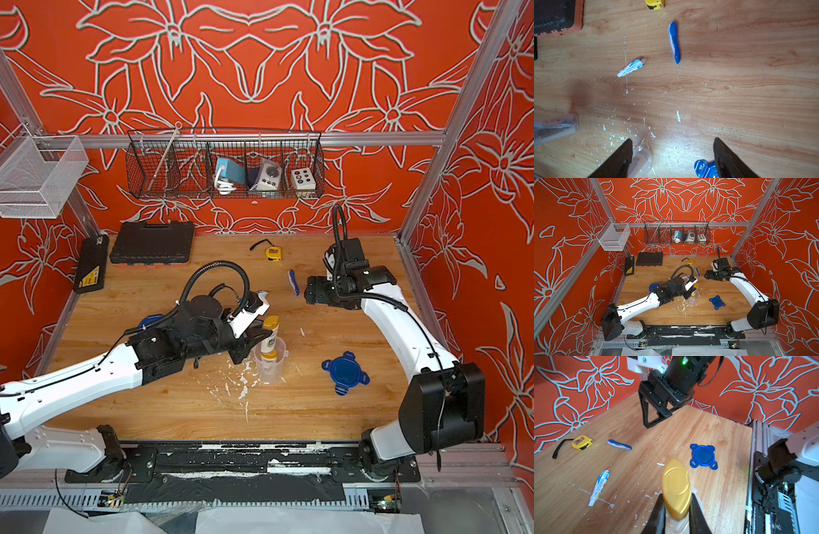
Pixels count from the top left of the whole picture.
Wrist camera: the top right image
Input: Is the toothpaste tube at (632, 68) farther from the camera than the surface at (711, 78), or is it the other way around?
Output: the toothpaste tube at (632, 68)
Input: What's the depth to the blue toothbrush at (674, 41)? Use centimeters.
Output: ~26.2 cm
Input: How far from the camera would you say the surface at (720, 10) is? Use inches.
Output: ~9.7 in
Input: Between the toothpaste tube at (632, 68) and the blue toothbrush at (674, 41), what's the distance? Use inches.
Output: ~5.5 in
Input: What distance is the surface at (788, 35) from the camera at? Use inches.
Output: ~8.1 in
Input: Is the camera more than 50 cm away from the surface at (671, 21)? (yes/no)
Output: no
